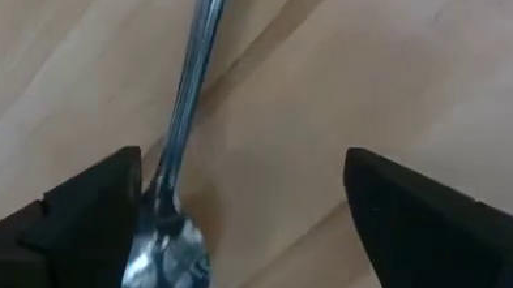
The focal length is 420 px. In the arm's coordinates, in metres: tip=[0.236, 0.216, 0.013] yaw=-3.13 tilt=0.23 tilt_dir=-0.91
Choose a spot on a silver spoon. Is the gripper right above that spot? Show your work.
Silver spoon: at (197, 73)
Spot straight below the gripper: (247, 150)
Offset right in the image ~ -0.014 m
Offset up in the image ~ 0.023 m
Image right, in the arm's axes = (cos(yaw), sin(yaw)) = (cos(-3.13), sin(-3.13)) = (-1.000, -0.012)
Image up, in the arm's axes = (-sin(yaw), cos(yaw)) = (0.012, -1.000)
Move = offset right * image right + offset up * image up = -0.014 * (-1.000, -0.012) + 0.023 * (0.012, -1.000) = (0.014, -0.023) m
Goal = tip + move = (0.236, 0.216) + (0.014, -0.023) = (0.250, 0.193) m
Distance to move = sqrt(0.014**2 + (-0.023)**2) = 0.027 m
Lined up (within 0.02 m)? 0.027 >= 0.02, so no
